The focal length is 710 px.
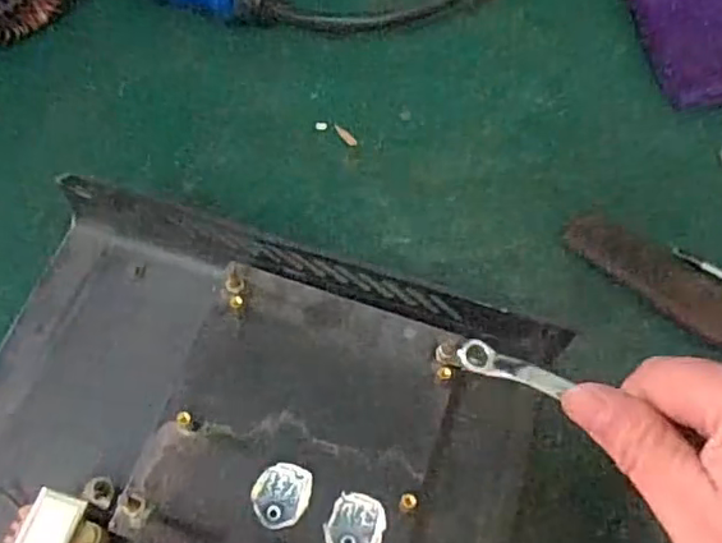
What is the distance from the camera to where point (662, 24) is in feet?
1.500

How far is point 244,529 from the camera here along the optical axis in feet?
0.816

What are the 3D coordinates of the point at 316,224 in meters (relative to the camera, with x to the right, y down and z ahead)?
(-0.024, -0.025, 0.378)

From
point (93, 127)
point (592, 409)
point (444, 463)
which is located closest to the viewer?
point (592, 409)

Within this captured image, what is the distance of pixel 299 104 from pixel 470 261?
0.152 metres

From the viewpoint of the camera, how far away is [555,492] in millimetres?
295

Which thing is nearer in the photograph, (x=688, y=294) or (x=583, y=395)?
(x=583, y=395)

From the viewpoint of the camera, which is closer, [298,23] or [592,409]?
[592,409]

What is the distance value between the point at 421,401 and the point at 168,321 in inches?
4.71

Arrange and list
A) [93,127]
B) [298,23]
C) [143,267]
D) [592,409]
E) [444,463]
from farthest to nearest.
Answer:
[298,23], [93,127], [143,267], [444,463], [592,409]

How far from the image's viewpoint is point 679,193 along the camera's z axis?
1.286ft

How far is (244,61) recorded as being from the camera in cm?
45.4

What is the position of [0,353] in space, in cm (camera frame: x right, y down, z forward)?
(-15.5, 3.5, 29.9)

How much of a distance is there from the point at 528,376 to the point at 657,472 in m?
0.051

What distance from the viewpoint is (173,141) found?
1.361ft

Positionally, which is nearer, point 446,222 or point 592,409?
point 592,409

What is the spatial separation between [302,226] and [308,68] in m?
0.133

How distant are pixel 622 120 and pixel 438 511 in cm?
26.2

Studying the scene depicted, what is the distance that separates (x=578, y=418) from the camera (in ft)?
0.819

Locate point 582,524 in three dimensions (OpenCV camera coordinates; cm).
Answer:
(8.6, 9.9, 29.1)

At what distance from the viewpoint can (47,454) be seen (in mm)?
285

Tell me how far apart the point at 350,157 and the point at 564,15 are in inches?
7.53

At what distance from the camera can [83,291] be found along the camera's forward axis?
0.316 metres
